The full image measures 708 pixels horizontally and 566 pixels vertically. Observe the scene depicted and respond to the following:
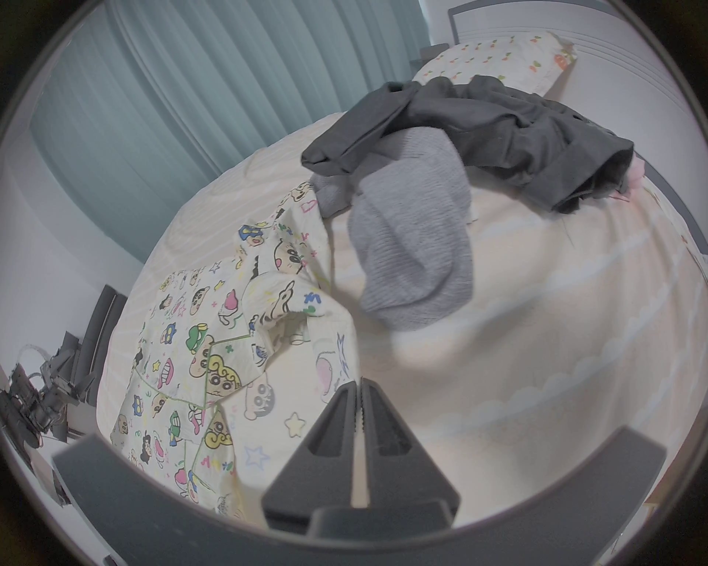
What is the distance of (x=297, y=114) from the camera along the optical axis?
3.139 ft

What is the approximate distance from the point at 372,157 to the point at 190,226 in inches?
29.76

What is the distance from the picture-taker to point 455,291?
0.117m

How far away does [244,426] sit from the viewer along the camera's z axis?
138 millimetres

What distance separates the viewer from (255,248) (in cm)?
24.4

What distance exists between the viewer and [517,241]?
0.145 m

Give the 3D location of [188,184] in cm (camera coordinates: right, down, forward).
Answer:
(-130.7, -78.1, 109.9)

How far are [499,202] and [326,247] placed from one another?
206 millimetres

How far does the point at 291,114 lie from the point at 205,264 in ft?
4.043

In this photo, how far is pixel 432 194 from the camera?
11.9 cm

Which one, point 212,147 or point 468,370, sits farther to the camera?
point 212,147

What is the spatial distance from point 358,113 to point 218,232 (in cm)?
41.2

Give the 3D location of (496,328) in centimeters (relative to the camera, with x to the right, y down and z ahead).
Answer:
(10.6, 3.4, 11.8)

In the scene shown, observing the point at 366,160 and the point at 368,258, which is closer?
the point at 368,258

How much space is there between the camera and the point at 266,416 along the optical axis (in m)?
0.140

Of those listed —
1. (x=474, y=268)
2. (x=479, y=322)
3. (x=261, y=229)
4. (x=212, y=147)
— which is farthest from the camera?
(x=212, y=147)

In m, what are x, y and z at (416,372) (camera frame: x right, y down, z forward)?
(0.045, 0.063, 0.123)

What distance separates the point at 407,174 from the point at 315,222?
0.123m

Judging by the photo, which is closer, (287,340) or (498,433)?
(498,433)

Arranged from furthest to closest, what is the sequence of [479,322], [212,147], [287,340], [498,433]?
[212,147]
[287,340]
[479,322]
[498,433]

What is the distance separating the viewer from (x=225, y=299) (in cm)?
23.3

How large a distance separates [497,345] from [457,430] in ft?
0.212

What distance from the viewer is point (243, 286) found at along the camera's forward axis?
0.219 m
